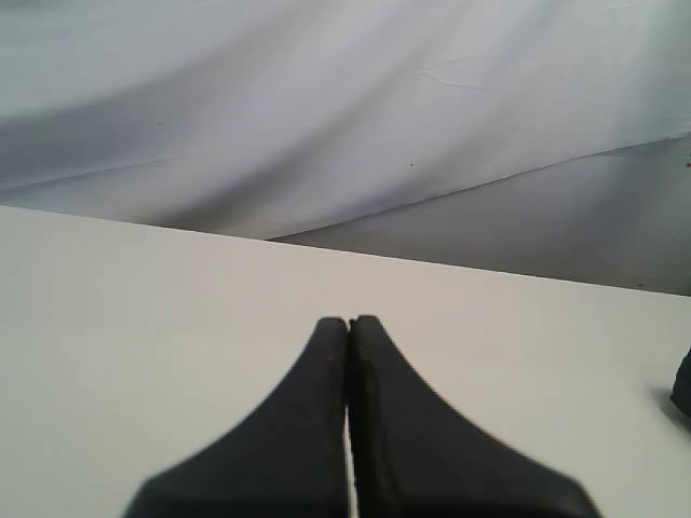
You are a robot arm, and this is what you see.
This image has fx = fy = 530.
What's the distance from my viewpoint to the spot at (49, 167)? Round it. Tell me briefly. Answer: In this image, the depth of the spot at (49, 167) is roughly 90 cm.
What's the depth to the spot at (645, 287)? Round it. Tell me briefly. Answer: Along the camera's viewing axis, the spot at (645, 287) is 107 cm out.
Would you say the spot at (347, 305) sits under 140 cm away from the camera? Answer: yes
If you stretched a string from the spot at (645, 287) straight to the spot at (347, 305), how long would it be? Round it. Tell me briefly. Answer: Taking depth into account, the spot at (645, 287) and the spot at (347, 305) are 76 cm apart.
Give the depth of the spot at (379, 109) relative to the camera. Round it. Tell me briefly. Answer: The range from the camera to the spot at (379, 109) is 89 cm.
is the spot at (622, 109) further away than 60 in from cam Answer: no
